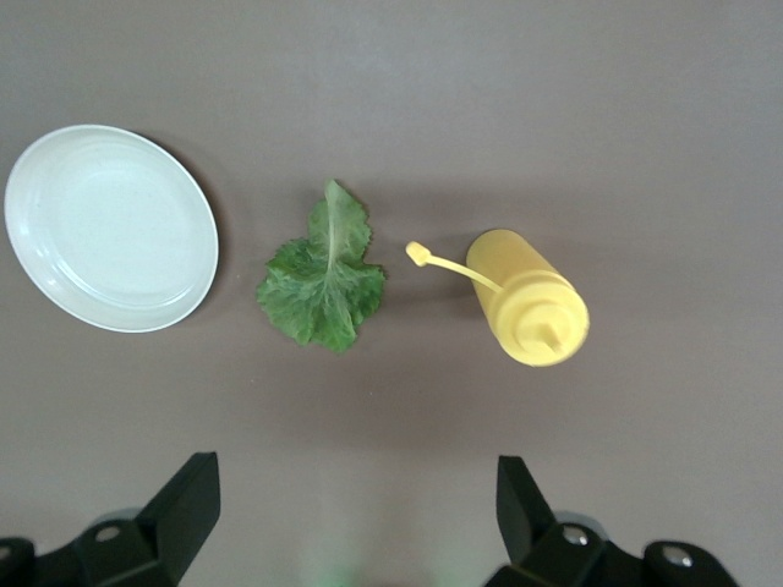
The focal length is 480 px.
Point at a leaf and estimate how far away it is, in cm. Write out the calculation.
Position in the image: (319, 290)
Endpoints: (286, 335), (368, 226)
Size in the image = sqrt((368 - 286)^2 + (335 - 226)^2) = 136 px
Actual size ≈ 14.0 cm
Depth = focal length * actual size / size in the image = 480 * 14.0 / 136 = 49.4 cm
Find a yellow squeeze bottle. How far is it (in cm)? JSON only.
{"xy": [534, 311], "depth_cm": 30.8}
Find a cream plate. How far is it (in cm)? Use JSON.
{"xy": [110, 223], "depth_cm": 45.9}
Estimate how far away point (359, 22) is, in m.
0.402
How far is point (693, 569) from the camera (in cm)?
9.2
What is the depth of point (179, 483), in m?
0.128
